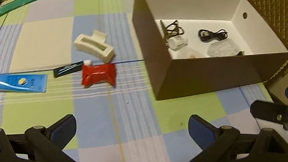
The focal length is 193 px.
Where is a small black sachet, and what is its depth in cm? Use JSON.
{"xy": [68, 69], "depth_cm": 38.2}
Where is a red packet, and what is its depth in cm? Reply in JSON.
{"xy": [99, 75], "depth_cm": 36.3}
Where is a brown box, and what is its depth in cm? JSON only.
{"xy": [227, 71], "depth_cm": 32.8}
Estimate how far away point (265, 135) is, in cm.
7.6
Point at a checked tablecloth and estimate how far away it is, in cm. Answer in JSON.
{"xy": [46, 40], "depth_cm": 42.8}
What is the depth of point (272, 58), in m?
0.331
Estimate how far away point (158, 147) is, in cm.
30.6
